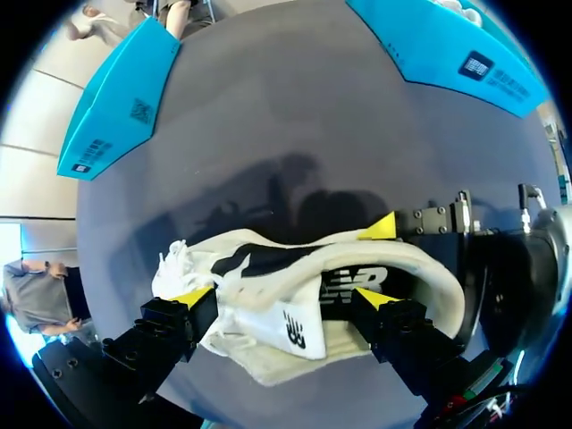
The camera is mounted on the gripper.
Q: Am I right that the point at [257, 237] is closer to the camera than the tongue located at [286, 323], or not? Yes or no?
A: No
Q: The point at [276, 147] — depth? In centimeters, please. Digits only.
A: 20.0
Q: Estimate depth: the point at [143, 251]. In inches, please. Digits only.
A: 9.7
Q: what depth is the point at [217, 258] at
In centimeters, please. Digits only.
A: 15.4
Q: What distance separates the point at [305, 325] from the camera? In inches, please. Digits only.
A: 3.5
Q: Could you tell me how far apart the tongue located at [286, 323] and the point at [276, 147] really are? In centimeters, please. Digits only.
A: 17.3
